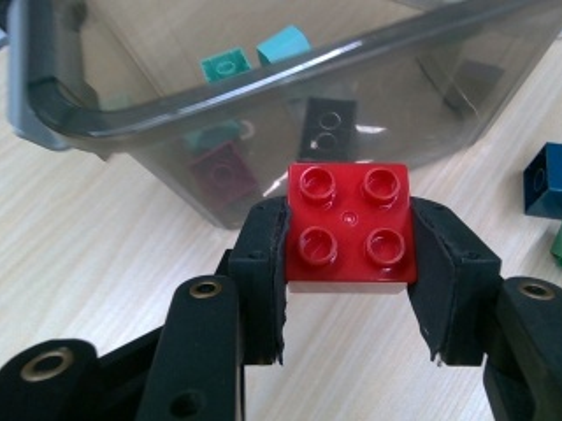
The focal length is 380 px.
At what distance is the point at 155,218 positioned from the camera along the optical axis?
258 millimetres

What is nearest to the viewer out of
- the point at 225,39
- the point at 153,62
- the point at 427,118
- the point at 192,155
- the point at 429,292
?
the point at 429,292

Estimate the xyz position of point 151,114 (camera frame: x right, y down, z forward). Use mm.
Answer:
(-39, -29, 121)

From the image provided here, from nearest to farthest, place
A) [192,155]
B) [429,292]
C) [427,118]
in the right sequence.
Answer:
[429,292] < [192,155] < [427,118]

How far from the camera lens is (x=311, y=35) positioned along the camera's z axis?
309 mm

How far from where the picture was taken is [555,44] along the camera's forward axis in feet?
0.88

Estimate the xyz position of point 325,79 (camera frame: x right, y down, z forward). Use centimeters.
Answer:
(1.5, -4.2, 12.2)

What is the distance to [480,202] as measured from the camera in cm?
22.5

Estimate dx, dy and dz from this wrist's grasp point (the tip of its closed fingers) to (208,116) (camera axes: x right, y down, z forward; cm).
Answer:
(-4.2, -3.7, 1.0)

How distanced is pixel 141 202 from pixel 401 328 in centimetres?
18.5

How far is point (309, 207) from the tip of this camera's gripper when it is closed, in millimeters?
16

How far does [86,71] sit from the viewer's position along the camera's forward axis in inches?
6.59

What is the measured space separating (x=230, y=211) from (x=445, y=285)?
152 mm

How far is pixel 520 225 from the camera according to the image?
8.45 inches

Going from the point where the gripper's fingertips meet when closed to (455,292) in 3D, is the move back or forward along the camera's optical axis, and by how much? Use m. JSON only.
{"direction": "back", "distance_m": 0.041}

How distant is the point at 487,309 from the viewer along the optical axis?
0.234 ft

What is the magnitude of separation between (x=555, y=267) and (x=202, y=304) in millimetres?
215

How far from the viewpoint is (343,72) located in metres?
0.12

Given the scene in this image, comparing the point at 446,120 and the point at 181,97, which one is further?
the point at 446,120

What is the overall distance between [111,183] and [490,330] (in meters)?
0.26

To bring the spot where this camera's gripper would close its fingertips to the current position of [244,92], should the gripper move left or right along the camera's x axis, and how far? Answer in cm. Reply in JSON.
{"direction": "left", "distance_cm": 3.0}

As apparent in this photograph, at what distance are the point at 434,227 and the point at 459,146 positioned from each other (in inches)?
6.71

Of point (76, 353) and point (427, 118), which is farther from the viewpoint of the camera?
point (427, 118)

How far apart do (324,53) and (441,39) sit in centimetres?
4.0

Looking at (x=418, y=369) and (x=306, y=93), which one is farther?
(x=418, y=369)

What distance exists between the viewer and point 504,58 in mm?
159

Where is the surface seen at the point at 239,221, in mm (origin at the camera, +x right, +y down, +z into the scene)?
(-24, 7, 230)
